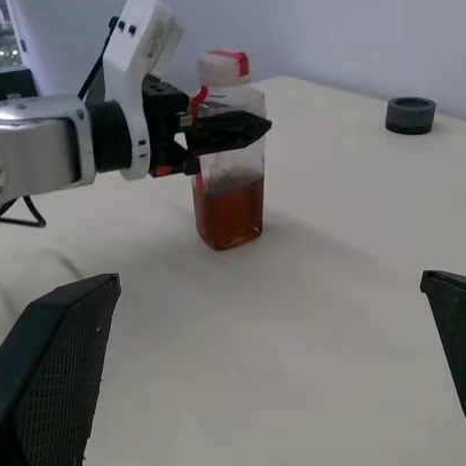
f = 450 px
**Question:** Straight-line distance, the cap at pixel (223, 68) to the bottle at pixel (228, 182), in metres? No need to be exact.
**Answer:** 0.09 metres

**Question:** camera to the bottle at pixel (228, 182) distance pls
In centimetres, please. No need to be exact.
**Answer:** 37 centimetres

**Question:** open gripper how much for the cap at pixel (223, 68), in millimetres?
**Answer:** 26 millimetres

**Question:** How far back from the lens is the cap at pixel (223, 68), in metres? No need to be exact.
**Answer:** 0.32 metres

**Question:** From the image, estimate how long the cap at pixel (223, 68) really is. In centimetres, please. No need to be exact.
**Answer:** 4 centimetres

